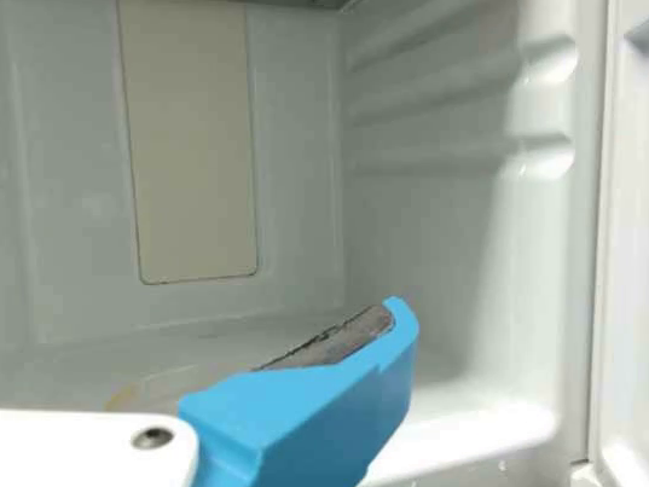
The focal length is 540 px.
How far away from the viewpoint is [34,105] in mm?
393

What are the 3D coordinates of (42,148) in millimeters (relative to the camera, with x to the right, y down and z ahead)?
(-205, -69, 398)

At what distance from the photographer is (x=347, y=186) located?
1.553 feet

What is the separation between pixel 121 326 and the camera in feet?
1.397

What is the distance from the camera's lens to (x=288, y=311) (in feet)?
1.535

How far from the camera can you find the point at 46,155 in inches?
15.72

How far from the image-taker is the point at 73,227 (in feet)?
1.345

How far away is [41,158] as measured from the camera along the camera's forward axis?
0.399 metres

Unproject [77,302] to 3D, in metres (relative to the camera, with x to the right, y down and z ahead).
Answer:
(-0.188, 0.045, 0.416)

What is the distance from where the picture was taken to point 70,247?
411 millimetres

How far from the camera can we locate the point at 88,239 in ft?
1.360
